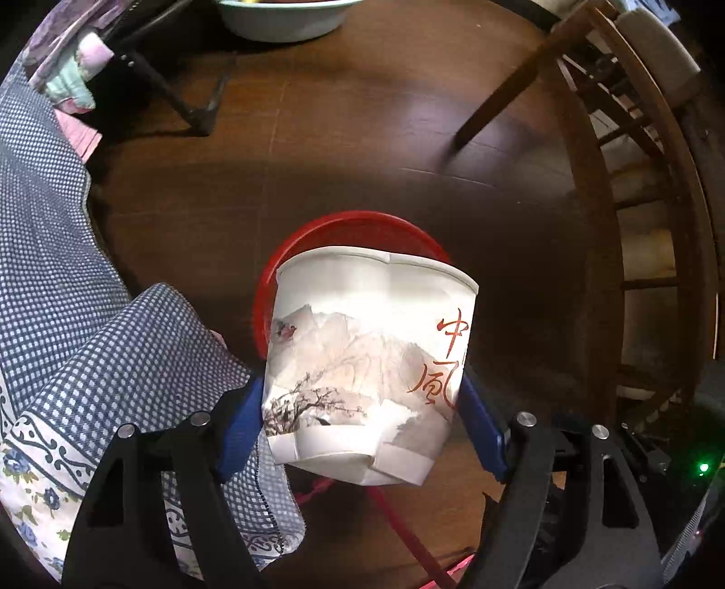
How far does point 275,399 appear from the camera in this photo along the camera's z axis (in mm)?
91

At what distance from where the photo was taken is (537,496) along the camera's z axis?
0.040 meters

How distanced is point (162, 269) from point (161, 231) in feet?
0.230

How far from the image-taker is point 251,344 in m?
0.414

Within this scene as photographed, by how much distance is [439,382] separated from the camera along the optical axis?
9.6 centimetres

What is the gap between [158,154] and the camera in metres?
0.391

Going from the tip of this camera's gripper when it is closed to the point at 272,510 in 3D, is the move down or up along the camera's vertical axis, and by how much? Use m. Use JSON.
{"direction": "down", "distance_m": 0.147}

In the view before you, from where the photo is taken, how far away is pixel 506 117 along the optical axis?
54.1cm

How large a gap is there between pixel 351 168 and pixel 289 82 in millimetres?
253

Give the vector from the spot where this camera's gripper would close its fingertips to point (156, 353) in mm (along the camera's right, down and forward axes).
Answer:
(-162, 15, 40)

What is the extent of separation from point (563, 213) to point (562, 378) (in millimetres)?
411

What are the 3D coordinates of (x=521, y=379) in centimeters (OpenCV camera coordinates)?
(33.7, 18.9, 50.4)

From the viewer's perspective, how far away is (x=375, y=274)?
4.07 inches

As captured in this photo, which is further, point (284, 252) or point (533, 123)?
point (533, 123)

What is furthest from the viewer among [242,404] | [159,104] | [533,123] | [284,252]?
[533,123]

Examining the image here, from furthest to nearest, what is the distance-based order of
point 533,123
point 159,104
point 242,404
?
point 533,123 → point 159,104 → point 242,404

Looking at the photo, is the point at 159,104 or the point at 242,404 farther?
the point at 159,104

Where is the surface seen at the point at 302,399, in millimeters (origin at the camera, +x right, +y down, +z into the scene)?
(-21, 38, 90)

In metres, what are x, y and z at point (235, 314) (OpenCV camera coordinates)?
(-0.203, 0.038, 0.413)

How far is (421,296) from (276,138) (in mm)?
470

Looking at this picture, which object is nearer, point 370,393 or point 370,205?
point 370,393

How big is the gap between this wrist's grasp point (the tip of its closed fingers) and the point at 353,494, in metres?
0.445

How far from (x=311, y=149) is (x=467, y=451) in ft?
2.151

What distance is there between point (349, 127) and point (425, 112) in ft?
0.578

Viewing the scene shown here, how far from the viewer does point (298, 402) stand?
90mm

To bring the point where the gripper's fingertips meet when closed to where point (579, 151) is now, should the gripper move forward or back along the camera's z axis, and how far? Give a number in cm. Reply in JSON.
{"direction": "forward", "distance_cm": 8.7}

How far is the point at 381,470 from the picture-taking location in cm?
7.9
